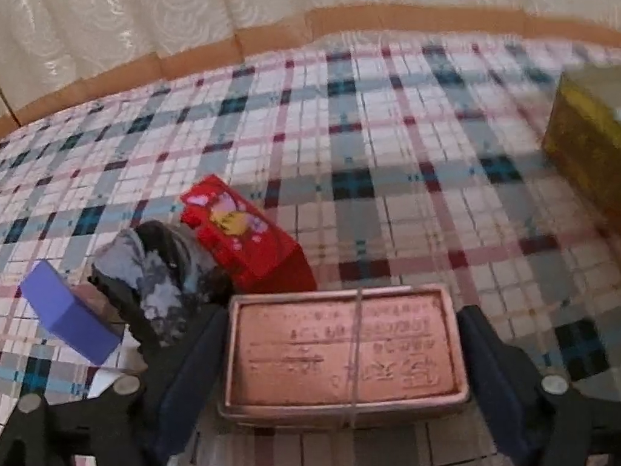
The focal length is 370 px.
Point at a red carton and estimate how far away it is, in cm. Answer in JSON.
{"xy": [262, 258], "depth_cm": 12.6}
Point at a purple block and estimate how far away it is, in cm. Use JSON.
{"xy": [63, 315], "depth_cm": 10.9}
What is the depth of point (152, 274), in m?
0.126
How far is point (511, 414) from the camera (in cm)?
6.9
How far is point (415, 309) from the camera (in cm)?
11.2
